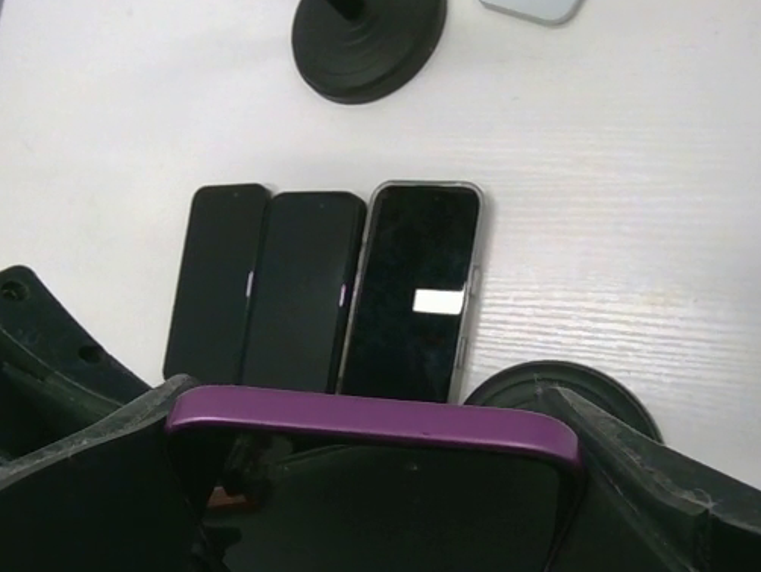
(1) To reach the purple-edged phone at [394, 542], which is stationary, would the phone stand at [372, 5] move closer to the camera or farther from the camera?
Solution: closer
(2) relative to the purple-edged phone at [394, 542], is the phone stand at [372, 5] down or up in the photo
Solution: up
